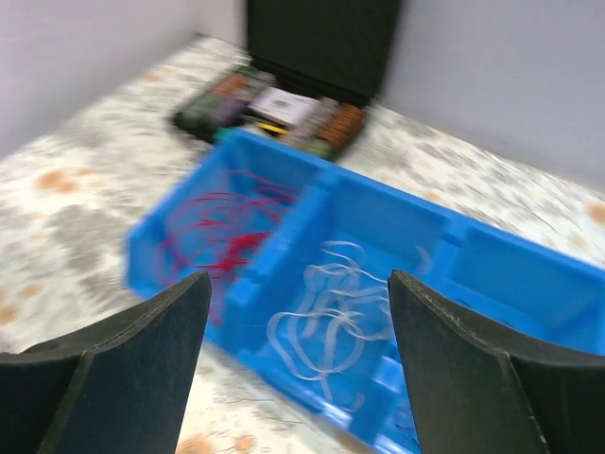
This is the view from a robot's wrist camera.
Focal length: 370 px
the surface at [381, 137] observed depth: 63.2 centimetres.
more distant: the surface at [143, 399] or the surface at [188, 160]: The surface at [188, 160].
measured depth of the surface at [320, 18]: 60.0 centimetres.
camera range to the open black case at [321, 43]: 62.3 centimetres.
camera range to the surface at [142, 285]: 43.1 centimetres.
